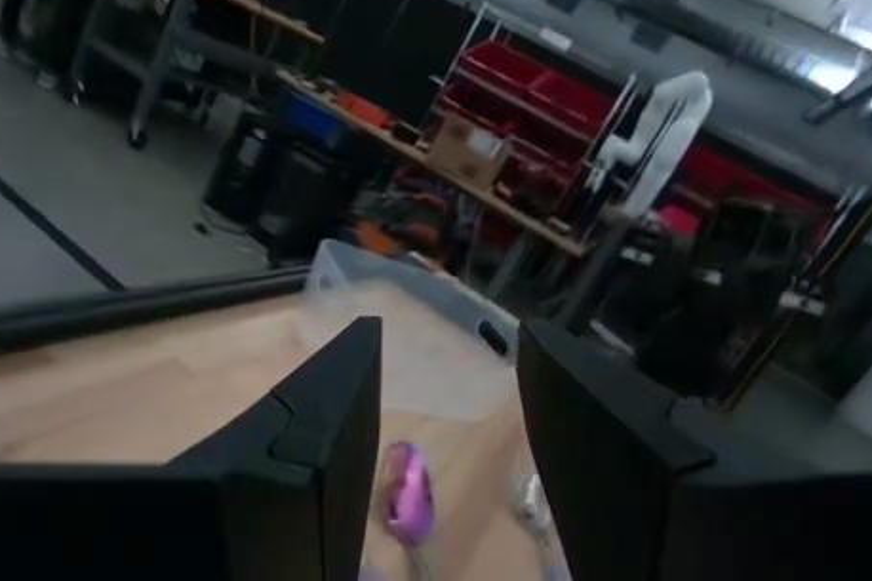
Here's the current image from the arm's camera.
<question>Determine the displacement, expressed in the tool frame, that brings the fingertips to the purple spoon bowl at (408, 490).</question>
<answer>Left: 0.007 metres, down: 0.219 metres and forward: 0.211 metres</answer>
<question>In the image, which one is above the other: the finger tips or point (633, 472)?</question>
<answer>The finger tips</answer>
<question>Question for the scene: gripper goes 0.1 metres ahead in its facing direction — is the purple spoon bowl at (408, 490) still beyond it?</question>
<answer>Yes</answer>
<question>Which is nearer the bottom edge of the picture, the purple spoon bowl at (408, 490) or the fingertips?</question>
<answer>The purple spoon bowl at (408, 490)</answer>
